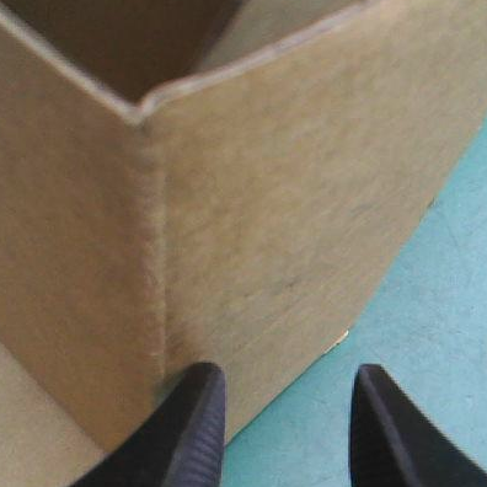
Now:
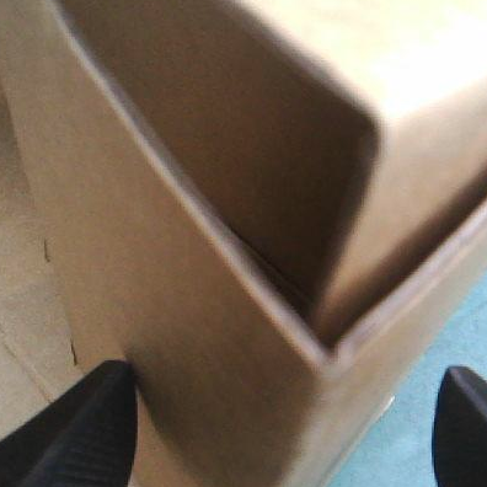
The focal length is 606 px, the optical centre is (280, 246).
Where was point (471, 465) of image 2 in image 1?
on the gripper
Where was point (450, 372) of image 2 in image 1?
on the gripper
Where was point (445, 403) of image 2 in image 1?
on the gripper
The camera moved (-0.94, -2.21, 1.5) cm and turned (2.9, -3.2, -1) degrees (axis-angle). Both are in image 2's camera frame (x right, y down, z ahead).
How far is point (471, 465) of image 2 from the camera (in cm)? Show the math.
Match in image 1: it moves with the camera, so can't triangulate
Depth ≈ 10.2 cm
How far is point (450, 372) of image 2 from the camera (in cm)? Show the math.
Match in image 1: it moves with the camera, so can't triangulate
Depth ≈ 11.5 cm
